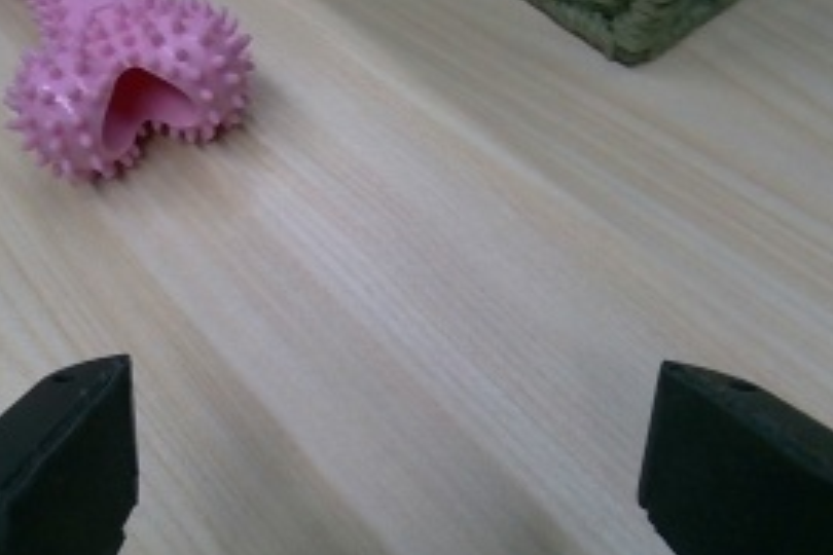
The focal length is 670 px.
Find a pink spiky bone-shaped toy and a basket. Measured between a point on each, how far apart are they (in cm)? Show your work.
Pink spiky bone-shaped toy: at (134, 69), depth ≈ 16.0 cm
Basket: at (630, 10), depth ≈ 16.7 cm
Difference across the image ≈ 12.4 cm
Depth difference = 16.7 - 16.0 = 0.7 cm
Distance = √(difference across the image² + depth difference²) = √(12.4² + 0.7²) = 12.4 cm
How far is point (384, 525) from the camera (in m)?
0.130
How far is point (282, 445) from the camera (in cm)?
13.8
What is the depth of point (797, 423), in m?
0.074
